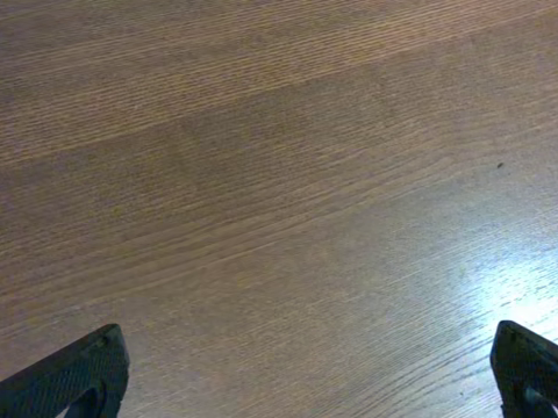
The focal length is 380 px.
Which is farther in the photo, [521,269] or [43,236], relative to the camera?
[521,269]

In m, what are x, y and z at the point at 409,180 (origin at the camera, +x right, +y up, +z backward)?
(0.102, 0.022, -0.287)

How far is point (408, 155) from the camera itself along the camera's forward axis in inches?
11.31

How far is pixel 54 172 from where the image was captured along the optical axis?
10.11 inches

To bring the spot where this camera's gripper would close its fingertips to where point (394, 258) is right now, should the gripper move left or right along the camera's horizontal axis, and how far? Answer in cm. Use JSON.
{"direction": "right", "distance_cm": 8.2}

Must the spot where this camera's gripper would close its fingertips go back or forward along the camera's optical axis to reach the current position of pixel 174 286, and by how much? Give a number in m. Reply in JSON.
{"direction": "forward", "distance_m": 0.170}

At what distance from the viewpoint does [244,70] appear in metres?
0.273

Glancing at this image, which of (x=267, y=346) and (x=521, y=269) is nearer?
(x=267, y=346)

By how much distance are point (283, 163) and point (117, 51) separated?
133 millimetres

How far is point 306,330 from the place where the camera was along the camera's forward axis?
0.275 meters

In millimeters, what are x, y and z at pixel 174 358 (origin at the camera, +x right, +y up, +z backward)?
(-70, -102, -264)

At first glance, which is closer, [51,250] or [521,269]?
[51,250]

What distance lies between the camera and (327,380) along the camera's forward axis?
0.277 meters

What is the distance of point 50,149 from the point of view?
25.7cm

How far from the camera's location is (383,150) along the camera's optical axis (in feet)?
0.934

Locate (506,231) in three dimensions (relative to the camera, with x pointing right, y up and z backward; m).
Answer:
(0.189, -0.019, -0.297)

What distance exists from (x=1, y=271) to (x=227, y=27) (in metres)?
0.218

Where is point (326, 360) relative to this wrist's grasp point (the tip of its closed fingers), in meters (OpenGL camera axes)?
(0.028, -0.078, -0.182)

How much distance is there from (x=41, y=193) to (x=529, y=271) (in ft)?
1.220

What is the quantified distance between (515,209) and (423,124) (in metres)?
0.108

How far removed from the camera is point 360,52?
0.930 ft

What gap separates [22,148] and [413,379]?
320 millimetres

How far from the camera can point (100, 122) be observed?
0.855 ft

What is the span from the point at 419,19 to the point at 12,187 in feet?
1.030

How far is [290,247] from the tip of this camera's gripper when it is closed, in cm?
18.0
